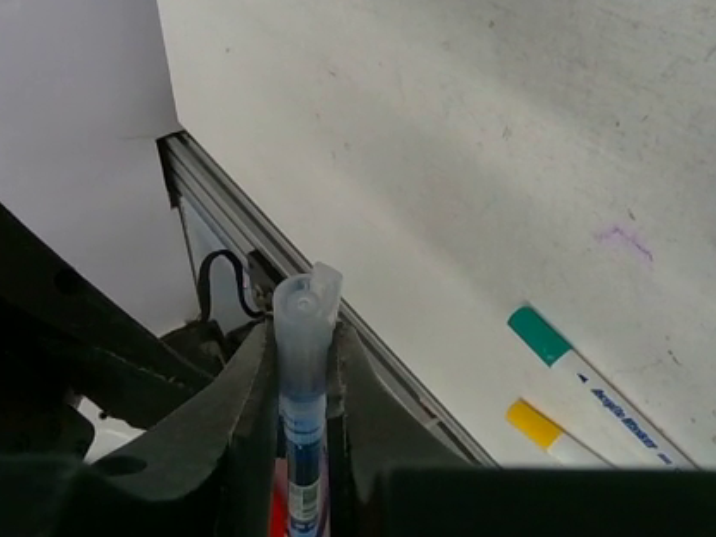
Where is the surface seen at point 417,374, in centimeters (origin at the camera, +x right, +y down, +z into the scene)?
(3.9, 7.0, 45.0)

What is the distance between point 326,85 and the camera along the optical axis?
1.341 ft

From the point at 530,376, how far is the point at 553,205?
0.099 metres

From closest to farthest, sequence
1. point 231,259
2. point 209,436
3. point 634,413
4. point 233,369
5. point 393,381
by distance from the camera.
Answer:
1. point 209,436
2. point 233,369
3. point 634,413
4. point 393,381
5. point 231,259

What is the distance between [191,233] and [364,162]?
476 mm

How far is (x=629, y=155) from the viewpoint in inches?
9.54

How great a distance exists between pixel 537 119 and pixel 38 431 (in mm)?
213

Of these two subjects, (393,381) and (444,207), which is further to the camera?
(393,381)

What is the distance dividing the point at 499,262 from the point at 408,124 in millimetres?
86

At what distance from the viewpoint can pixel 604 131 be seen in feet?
0.811

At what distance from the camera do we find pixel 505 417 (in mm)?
356

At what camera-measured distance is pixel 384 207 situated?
0.404 meters

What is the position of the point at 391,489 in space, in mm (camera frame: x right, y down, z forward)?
(2, 13, 40)

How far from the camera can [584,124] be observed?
0.254m

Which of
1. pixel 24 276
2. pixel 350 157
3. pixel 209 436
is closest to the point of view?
pixel 209 436

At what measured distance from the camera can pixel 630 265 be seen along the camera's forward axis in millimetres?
260

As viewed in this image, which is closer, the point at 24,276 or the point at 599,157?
the point at 24,276

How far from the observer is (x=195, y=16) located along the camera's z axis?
21.82 inches

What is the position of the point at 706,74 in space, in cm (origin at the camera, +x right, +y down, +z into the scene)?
(10.6, -5.9, 20.7)

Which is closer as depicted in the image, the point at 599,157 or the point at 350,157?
the point at 599,157

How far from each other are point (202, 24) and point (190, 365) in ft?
1.430

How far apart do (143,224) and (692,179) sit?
70.8cm

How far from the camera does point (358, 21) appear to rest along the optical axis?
0.355 m
